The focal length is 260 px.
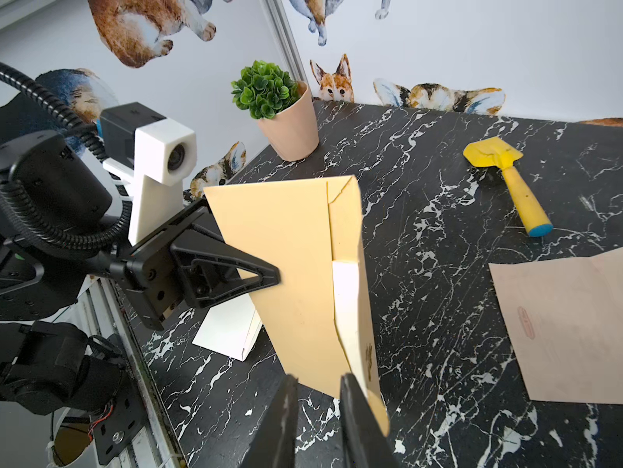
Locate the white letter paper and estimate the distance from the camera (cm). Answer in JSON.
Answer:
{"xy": [345, 308], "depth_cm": 16.9}

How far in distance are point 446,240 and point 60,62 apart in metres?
0.725

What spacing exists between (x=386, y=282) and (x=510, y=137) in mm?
331

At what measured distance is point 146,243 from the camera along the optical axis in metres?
0.184

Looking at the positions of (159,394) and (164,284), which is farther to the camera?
(159,394)

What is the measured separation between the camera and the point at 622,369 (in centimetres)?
22.8

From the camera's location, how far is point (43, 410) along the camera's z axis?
331 millimetres

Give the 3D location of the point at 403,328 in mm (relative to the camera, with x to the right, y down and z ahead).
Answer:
(114, 109, 321)

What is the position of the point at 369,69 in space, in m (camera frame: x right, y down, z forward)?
(0.144, -0.377, 0.646)

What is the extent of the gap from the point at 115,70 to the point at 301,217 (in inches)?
24.58

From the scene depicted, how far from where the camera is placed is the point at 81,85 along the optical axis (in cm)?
51.9

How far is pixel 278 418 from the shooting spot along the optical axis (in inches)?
2.96

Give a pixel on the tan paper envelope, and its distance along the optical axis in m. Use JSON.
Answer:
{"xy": [292, 259], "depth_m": 0.173}

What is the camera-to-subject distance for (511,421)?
23.6cm

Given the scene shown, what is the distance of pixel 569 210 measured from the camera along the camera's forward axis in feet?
1.084

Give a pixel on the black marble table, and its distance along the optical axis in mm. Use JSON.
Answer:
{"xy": [441, 284], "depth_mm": 336}

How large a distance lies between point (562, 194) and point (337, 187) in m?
0.391

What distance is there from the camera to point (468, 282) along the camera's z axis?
12.76 inches

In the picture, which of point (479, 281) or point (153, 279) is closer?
point (153, 279)

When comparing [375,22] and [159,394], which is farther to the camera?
[375,22]
